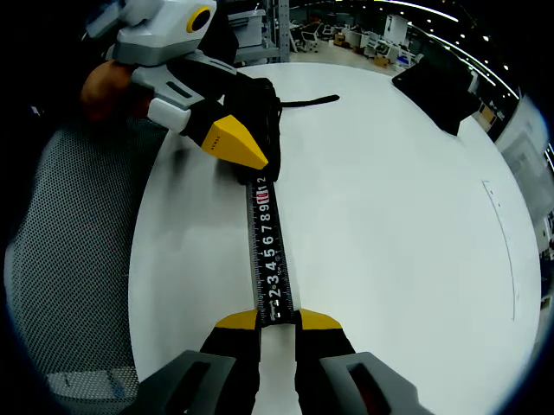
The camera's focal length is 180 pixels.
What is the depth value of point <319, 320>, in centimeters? Roughly 9 centimeters from the viewpoint.
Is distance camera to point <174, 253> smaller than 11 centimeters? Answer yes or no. No.
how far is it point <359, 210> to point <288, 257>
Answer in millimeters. About 77 millimeters apart.
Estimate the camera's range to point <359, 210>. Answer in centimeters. The camera is 16 centimeters from point <359, 210>.
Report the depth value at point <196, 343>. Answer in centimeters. Maybe 11 centimeters.
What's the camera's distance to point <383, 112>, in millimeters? I'd estimate 238 millimeters.
